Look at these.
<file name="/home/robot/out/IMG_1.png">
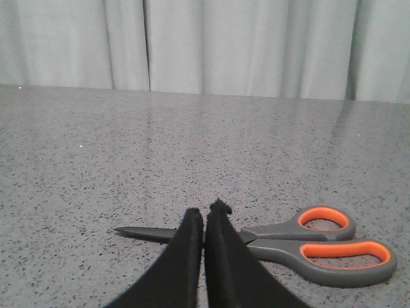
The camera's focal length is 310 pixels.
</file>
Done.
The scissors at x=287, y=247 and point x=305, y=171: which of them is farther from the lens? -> point x=305, y=171
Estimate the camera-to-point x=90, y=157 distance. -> 14.0 inches
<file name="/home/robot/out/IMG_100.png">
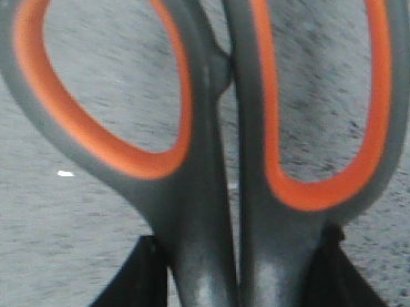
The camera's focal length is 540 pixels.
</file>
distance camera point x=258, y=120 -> 4.2 inches
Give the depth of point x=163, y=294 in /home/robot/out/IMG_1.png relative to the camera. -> 2.5 inches
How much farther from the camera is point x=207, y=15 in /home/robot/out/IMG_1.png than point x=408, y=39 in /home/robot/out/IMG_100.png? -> 19.2 inches
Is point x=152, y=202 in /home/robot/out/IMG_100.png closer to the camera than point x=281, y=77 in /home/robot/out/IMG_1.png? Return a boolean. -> true
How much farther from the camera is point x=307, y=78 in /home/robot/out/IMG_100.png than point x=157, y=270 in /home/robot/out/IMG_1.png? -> 6.2 inches
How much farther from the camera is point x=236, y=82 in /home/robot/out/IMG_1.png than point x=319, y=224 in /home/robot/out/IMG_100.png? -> 20.4 inches
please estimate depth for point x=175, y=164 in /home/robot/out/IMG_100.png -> 4.3 inches
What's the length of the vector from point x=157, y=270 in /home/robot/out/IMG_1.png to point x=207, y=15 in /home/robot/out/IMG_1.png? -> 22.9 inches
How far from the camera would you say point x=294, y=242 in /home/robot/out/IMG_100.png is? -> 4.3 inches
